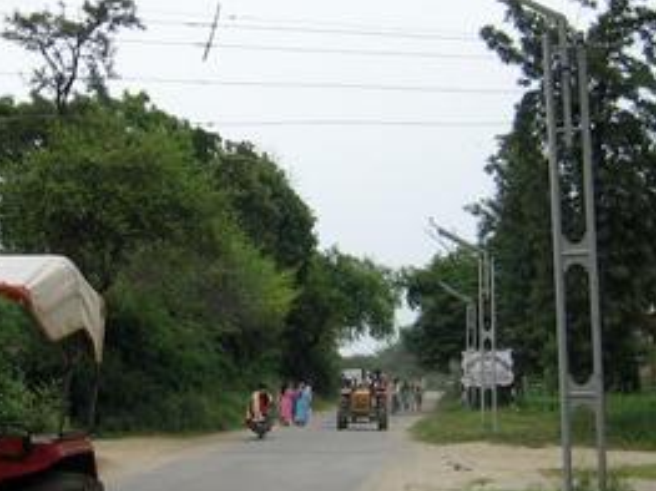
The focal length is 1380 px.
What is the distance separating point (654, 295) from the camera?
4210cm

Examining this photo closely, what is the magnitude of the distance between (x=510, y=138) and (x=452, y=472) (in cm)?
1919

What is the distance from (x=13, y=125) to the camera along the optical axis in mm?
44713

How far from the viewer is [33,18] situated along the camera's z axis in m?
45.5

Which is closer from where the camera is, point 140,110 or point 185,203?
point 185,203

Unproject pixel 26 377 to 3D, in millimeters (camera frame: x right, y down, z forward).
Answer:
(-6820, 2985, 30609)

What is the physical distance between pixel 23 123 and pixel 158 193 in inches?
428

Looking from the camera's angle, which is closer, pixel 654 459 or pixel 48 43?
pixel 654 459

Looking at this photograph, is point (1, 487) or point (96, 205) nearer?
point (1, 487)

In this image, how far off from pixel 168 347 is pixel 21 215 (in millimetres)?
8485

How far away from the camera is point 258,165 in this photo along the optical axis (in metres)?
69.9

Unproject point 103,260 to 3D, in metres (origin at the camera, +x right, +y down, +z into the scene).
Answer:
(-5.98, 0.39, 36.41)

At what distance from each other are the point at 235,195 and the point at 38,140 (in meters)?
18.6

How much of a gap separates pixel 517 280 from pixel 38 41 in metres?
27.6

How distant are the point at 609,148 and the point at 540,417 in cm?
1033

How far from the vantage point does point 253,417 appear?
41.3 m

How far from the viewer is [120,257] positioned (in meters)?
37.1

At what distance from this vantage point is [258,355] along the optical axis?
61.0m

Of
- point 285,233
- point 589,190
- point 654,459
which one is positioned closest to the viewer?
point 589,190

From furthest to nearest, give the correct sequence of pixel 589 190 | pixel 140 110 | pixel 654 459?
pixel 140 110 → pixel 654 459 → pixel 589 190

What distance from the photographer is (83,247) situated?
119ft

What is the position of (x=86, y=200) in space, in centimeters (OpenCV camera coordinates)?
(-621, -116, 3507)

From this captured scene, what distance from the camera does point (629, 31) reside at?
40294 mm
